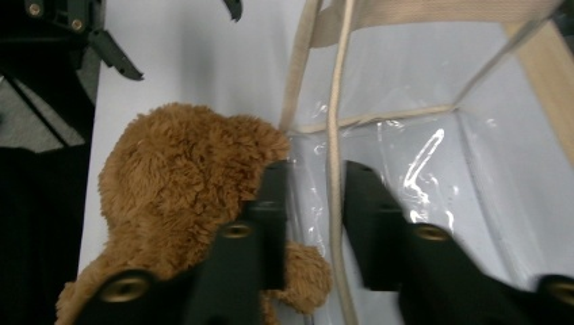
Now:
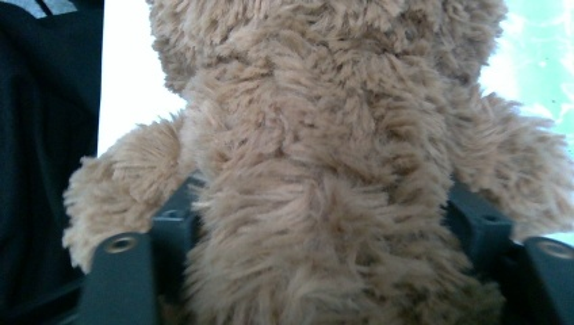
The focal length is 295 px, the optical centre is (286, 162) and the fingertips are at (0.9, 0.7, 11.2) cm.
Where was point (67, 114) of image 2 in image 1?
[61, 230]
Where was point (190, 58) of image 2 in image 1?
[115, 221]
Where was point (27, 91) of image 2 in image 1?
[37, 220]
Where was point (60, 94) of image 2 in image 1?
[58, 216]
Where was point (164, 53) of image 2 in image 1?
[106, 217]
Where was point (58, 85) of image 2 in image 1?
[57, 210]
